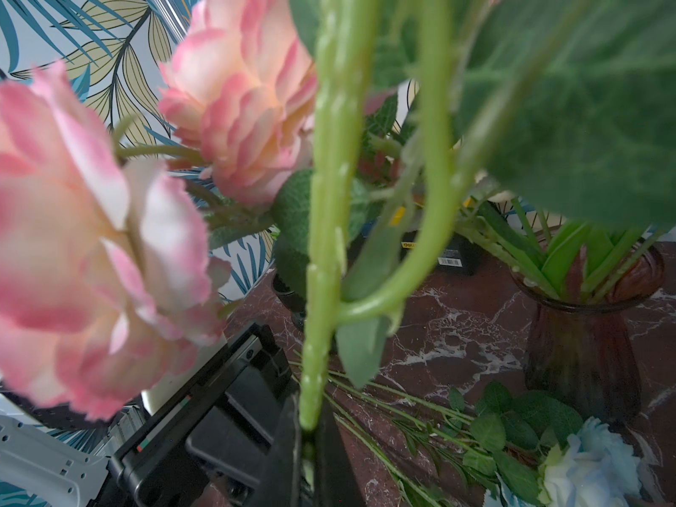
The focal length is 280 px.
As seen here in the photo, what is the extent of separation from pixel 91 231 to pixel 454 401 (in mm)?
472

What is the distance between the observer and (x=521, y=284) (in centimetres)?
29.0

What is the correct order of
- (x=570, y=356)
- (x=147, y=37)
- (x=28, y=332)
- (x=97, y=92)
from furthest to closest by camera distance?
(x=147, y=37)
(x=97, y=92)
(x=570, y=356)
(x=28, y=332)

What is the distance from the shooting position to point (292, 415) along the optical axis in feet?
0.27

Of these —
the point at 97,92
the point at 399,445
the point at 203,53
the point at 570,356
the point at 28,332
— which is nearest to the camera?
the point at 28,332

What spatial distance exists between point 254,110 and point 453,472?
462 millimetres

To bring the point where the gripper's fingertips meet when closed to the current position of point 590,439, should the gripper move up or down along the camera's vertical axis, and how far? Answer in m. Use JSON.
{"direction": "down", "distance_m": 0.120}

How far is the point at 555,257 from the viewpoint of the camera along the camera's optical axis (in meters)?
0.27

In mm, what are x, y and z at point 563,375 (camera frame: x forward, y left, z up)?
(336, -237, -121)

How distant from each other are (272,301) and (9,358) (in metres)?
0.76

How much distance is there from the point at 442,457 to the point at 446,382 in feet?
0.32

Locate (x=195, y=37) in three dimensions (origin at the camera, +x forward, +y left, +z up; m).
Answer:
(0.082, 0.044, 0.062)

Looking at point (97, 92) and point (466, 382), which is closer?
point (466, 382)

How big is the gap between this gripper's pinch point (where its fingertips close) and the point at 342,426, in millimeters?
442

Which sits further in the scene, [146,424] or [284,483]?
[146,424]

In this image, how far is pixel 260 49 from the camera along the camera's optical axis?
0.08m

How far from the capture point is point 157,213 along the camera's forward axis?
62 mm

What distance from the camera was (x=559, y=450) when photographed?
29.8cm

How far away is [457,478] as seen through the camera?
0.39 meters

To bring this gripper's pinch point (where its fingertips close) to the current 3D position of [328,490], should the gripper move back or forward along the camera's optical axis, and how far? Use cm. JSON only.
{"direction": "back", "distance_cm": 3.4}

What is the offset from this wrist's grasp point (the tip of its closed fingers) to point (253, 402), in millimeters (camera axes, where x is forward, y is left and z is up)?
(47, 33, -22)

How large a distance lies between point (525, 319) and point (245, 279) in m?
0.77

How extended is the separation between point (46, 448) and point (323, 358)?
1.707 feet

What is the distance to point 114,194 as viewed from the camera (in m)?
0.06

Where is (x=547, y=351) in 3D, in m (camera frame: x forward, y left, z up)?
(0.344, -0.226, -0.100)

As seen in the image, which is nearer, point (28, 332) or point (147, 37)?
point (28, 332)

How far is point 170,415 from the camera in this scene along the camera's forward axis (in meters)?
0.14
